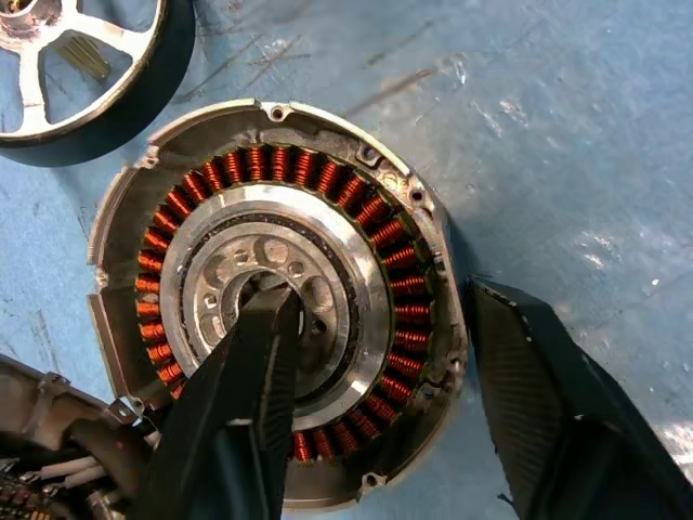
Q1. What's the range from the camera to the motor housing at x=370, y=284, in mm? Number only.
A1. 94

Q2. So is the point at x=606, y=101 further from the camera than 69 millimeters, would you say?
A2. yes

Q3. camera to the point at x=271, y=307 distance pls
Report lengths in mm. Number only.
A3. 90

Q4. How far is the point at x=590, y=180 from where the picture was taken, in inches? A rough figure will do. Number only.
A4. 4

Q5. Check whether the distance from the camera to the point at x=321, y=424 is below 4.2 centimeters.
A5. no

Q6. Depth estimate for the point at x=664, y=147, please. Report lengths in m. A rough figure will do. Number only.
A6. 0.10

